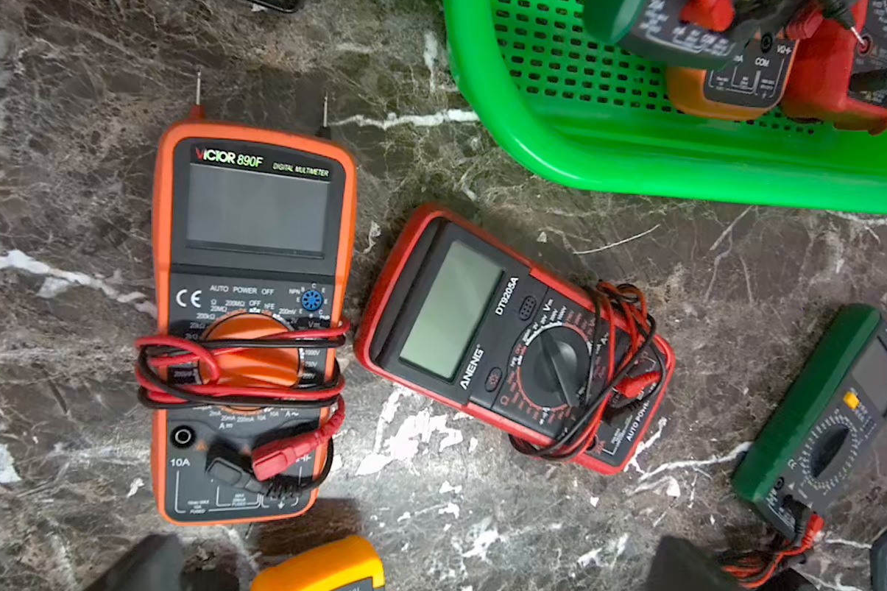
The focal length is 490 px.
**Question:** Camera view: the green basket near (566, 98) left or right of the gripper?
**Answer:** Right

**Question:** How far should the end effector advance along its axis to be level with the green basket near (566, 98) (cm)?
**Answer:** 23.0 centimetres

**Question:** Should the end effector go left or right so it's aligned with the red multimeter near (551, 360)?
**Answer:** Right

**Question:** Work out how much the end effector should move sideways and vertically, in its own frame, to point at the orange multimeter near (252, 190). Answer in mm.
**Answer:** Left 67 millimetres, then up 28 millimetres

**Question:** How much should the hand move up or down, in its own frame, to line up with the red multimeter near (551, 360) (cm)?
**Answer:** Down 7.0 centimetres

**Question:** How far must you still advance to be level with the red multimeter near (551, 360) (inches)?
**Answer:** 6.4 inches

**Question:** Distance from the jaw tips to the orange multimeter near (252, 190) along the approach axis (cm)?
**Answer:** 13.4 centimetres

